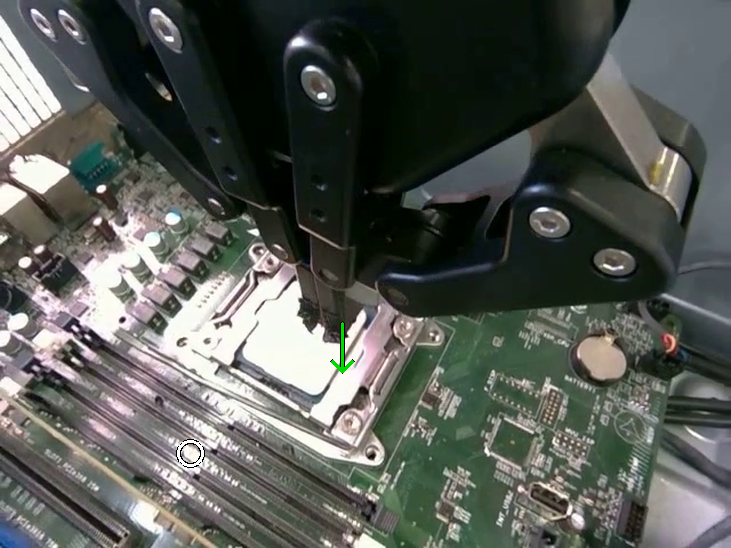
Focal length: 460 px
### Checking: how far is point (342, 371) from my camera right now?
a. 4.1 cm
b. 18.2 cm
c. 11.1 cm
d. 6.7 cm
b. 18.2 cm

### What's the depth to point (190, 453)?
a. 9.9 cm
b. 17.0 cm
b. 17.0 cm

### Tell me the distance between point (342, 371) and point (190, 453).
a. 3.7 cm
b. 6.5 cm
b. 6.5 cm

